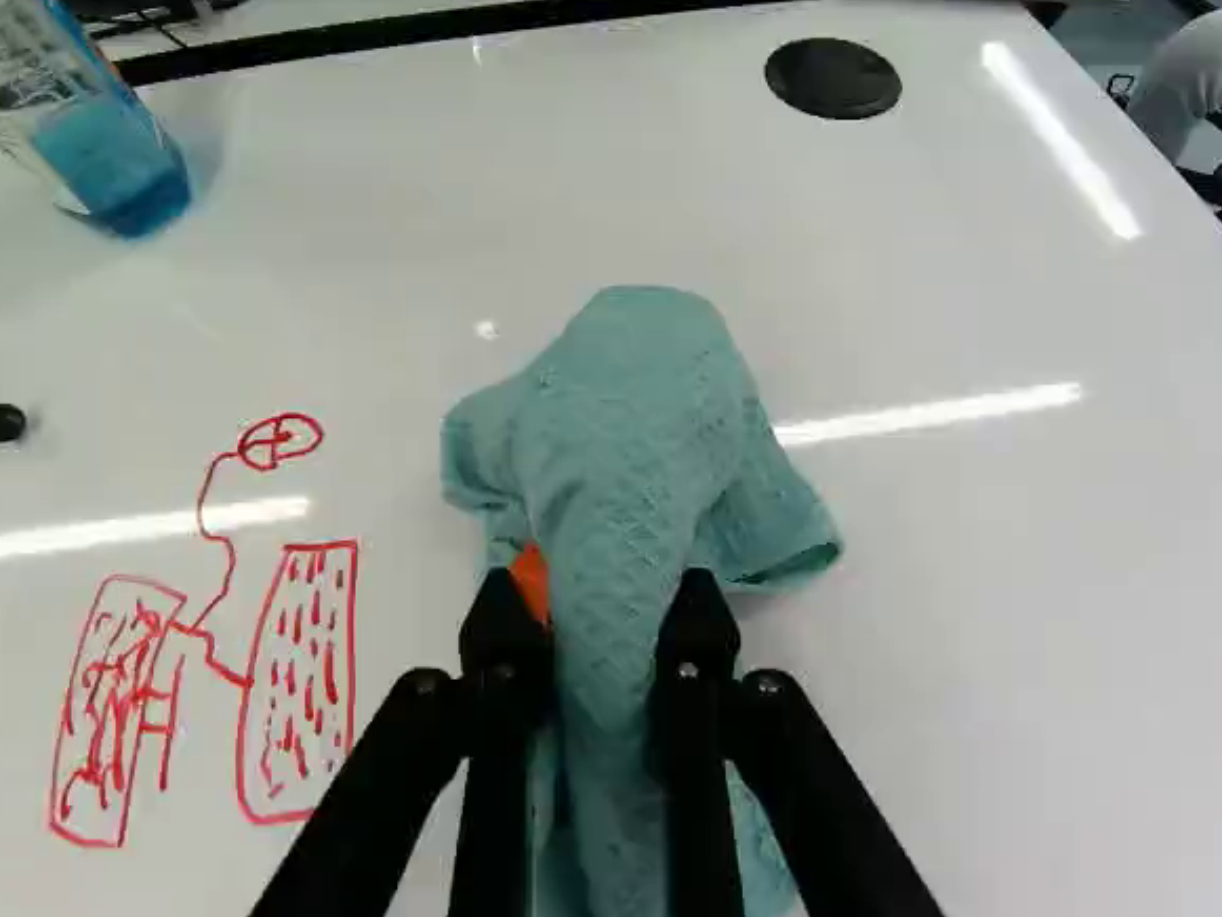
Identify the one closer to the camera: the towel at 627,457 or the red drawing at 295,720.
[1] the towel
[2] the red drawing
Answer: 1
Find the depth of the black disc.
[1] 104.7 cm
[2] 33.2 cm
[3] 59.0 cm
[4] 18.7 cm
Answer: 2
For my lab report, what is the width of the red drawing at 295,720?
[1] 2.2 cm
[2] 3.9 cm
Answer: 2
